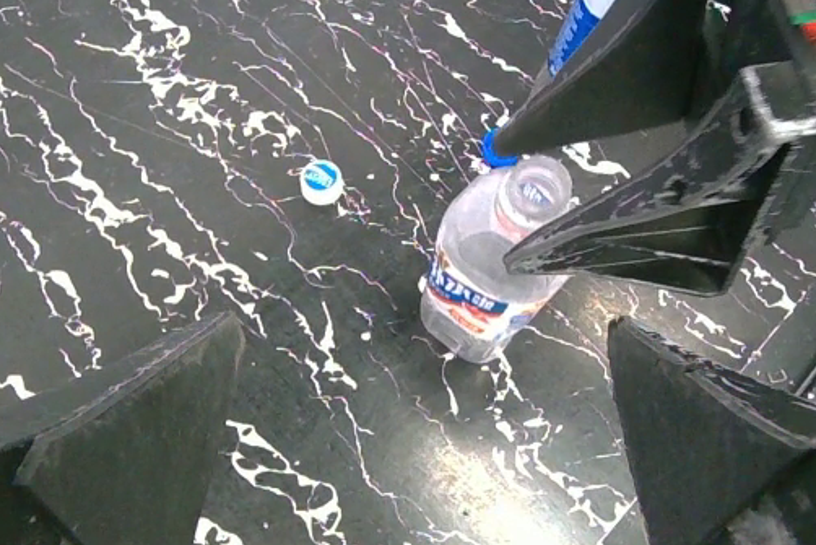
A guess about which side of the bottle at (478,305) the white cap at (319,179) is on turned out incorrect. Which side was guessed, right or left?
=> right
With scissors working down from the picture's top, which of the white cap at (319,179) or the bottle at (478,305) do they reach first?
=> the white cap
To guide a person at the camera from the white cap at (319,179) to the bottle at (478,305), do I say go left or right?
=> right
